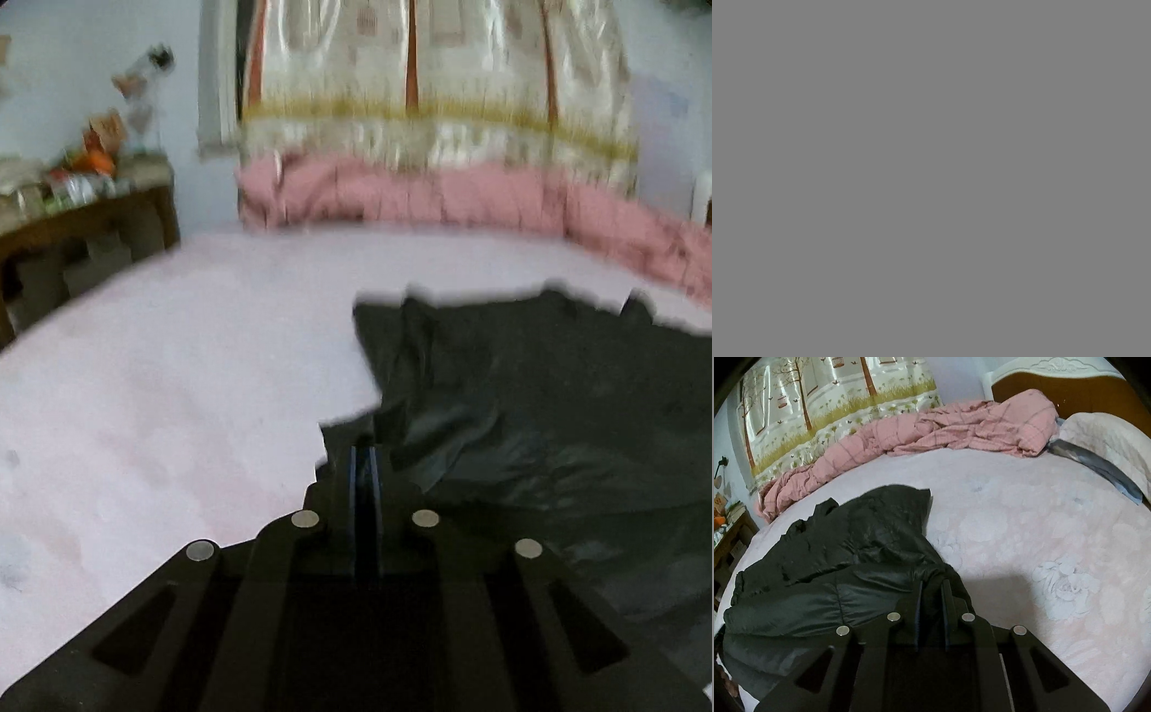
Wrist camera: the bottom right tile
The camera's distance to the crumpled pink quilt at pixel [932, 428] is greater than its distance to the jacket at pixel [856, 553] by 39.6 cm.
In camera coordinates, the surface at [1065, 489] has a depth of 22.3 cm.
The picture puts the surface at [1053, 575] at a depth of 12.7 cm.
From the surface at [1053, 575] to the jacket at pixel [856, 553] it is 20.9 cm.
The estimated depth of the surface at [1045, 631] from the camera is 9.4 cm.
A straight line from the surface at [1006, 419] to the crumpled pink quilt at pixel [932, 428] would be 30.1 cm long.
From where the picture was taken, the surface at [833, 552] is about 18.9 cm away.
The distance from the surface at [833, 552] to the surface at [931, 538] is 12.8 cm.
